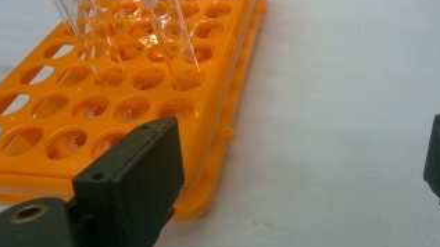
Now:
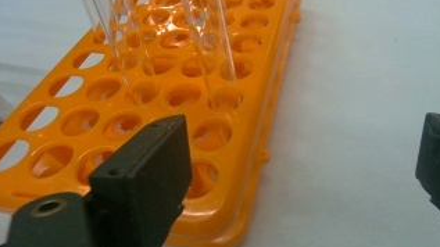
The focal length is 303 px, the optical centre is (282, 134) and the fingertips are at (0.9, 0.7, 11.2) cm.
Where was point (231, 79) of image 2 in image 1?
[193, 63]
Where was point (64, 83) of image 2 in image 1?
[35, 72]
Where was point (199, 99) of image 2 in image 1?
[163, 81]
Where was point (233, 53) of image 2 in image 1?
[196, 40]
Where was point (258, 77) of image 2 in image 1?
[219, 62]
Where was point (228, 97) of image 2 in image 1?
[191, 79]
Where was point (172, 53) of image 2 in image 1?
[140, 41]
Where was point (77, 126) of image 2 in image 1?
[47, 110]
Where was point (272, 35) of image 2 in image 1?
[234, 24]
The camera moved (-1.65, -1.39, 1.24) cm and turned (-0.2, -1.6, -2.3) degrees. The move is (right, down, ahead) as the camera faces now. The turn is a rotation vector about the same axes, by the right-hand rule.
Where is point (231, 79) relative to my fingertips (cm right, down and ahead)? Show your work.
Same point in image 1: (193, 63)
Lens distortion: small
Corrected for the turn = (193, 63) rotated by (0.2, 1.6, 2.3) degrees = (205, 59)
Shift in x = 205 - 231 = -26 px
Pixels from centre = 205 - 282 = -77 px
Depth = (focal length * move right - pixels from centre * move ahead) / shift = (303 * (-1.65) - (-77) * 1.24) / (-26) = (-499.95 - (-95.48)) / (-26) = -404.47 / (-26) = 15.6 cm
Right of the camera = (x - centre x) * depth / focal length = (231 - 282) * 15.6 / 303 = -2.6 cm
Down from the camera = (y - centre y) * depth / focal length = (79 - 134) * 15.6 / 303 = -2.8 cm
From the fingertips = (right, down, depth) - fingertips = (-2.6, -2.8, 15.6) - (0.9, 0.7, 11.2) = (-3.5, -3.5, 4.4) cm
Between the fingers? no
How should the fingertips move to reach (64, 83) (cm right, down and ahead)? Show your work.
Same point in image 1: (35, 72)
Lens distortion: small
Corrected for the turn = (35, 72) rotated by (0.2, 1.6, 2.3) degrees = (51, 63)
Shift in y = 63 - 83 = -20 px
Pixels from centre = 63 - 134 = -71 px
Depth = (focal length * move down - pixels from centre * move ahead) / shift = (303 * (-1.39) - (-71) * 1.24) / (-20) = (-421.17 - (-88.04)) / (-20) = -333.13 / (-20) = 16.7 cm
Right of the camera ≈ -12.2 cm
Down from the camera ≈ -2.8 cm
From the fingertips = (right, down, depth) - fingertips = (-12.2, -2.8, 16.7) - (0.9, 0.7, 11.2) = (-13.1, -3.5, 5.5) cm
Between the fingers? no
